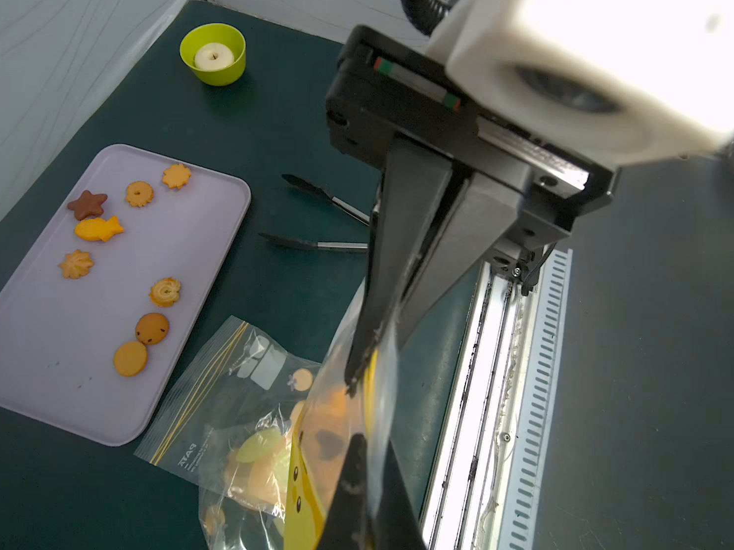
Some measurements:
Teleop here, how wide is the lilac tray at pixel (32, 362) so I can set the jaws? 10.7 inches
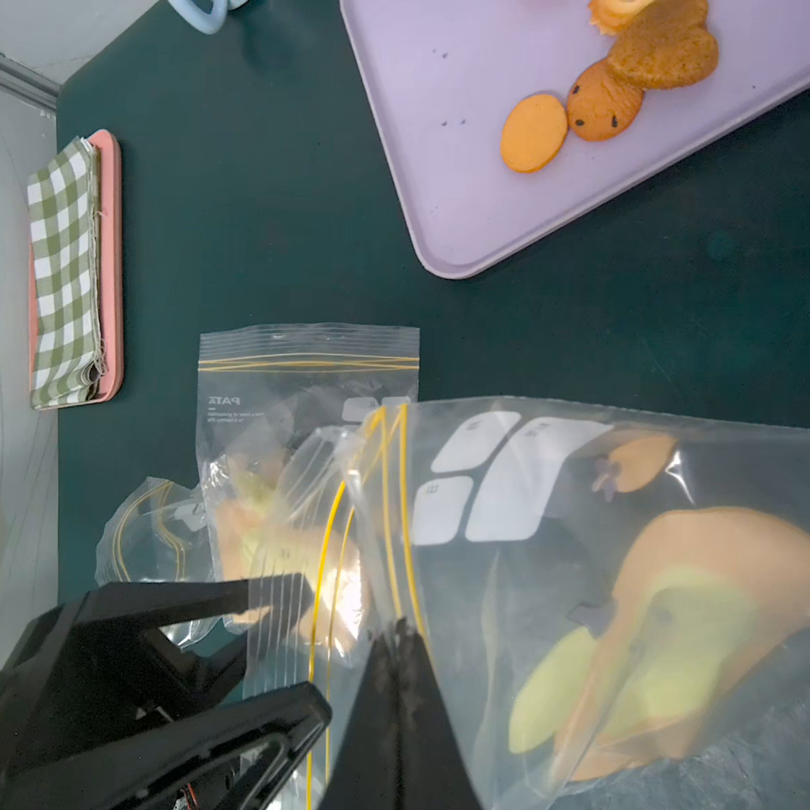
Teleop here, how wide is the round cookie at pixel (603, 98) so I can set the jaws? 1.7 inches
